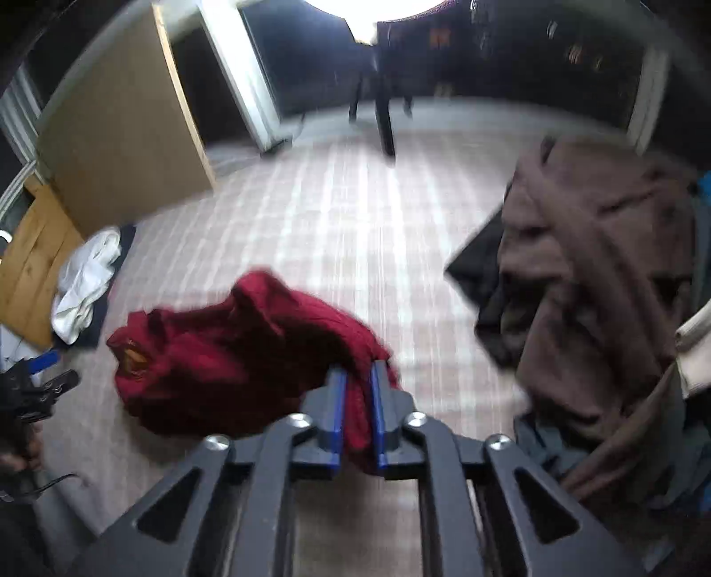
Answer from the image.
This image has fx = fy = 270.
(1) Which has the larger depth value, the spot at x=247, y=215 or the spot at x=344, y=110?
Solution: spot at x=344, y=110
(2) Camera-to-spot at x=533, y=379 range in cm? Number only.
Solution: 15.4
(3) Report the depth value at the spot at x=547, y=397. (Unit: cm) Number only.
Solution: 14.4
